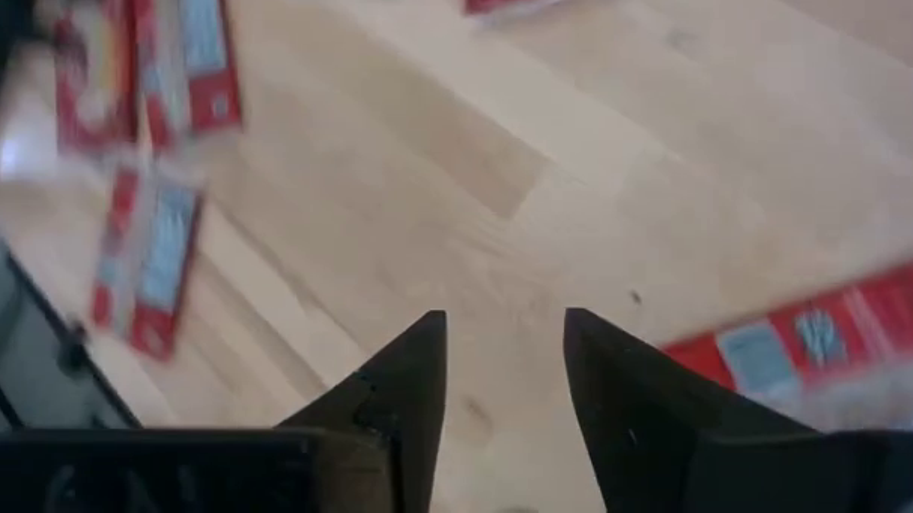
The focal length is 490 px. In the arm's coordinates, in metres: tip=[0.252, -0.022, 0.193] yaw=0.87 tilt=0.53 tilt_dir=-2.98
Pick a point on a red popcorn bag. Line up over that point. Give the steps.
Red popcorn bag: at (155, 203)
Where the gripper would land: (611, 269)
Error right in the picture: about -0.383 m
Error up in the picture: about 0.049 m
Picture right, in the arm's axes = (cos(yaw), sin(yaw)) = (cos(0.87), sin(0.87)) = (0.645, 0.764)
Picture up, in the arm's axes = (-sin(yaw), cos(yaw)) = (-0.764, 0.645)
Move = error right * picture right + error up * picture up = -0.383 * (0.645, 0.764) + 0.049 * (-0.764, 0.645) = (-0.284, -0.261) m
Target = tip + move = (0.252, -0.022) + (-0.284, -0.261) = (-0.032, -0.283) m
Distance to move = sqrt((-0.284)^2 + (-0.261)^2) = 0.386 m
Lined up before moving (within 0.02 m)? 0.386 >= 0.02, so no
